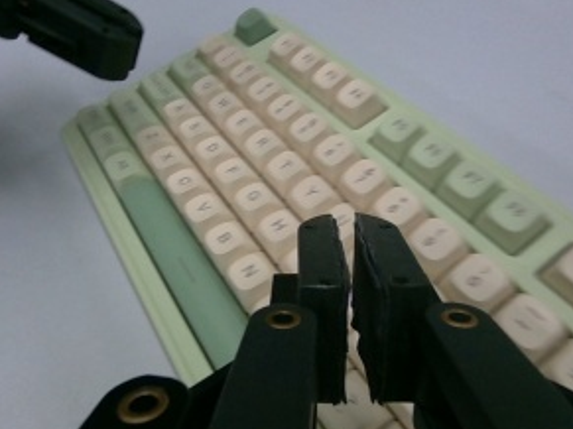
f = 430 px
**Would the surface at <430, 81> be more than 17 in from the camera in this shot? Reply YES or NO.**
NO

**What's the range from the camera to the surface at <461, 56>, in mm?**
257 mm

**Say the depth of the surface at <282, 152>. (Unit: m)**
0.186 m

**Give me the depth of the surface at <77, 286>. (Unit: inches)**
7.8 in

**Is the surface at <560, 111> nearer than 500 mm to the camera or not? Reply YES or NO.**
YES

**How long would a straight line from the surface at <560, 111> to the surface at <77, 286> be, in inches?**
10.0 in

